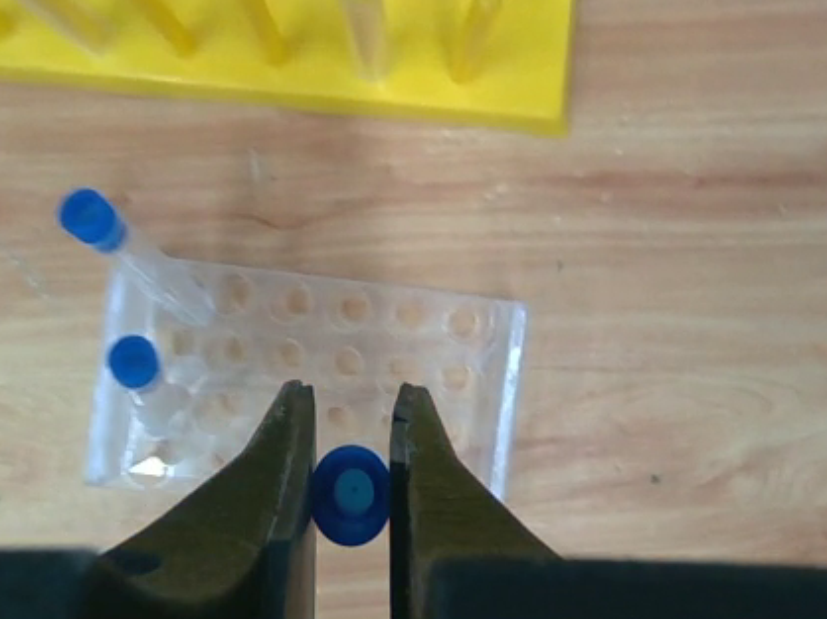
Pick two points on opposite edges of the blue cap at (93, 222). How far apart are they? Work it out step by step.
Physical size ≈ 1.8 cm
Edge pixels: (68, 196), (118, 247)
Apparent size = √((118 − 68)² + (247 − 196)²) = 71 px
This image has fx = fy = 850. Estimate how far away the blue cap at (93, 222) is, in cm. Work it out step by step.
Depth = focal length × physical size / apparent size = 850 × 1.8 / 71 = 21.5 cm
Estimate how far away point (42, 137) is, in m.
0.30
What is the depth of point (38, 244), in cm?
30.4
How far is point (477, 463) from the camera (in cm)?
29.7
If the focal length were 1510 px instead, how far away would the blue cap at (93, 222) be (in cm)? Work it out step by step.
Depth = focal length × physical size / apparent size = 1510 × 1.8 / 71 = 38.3 cm
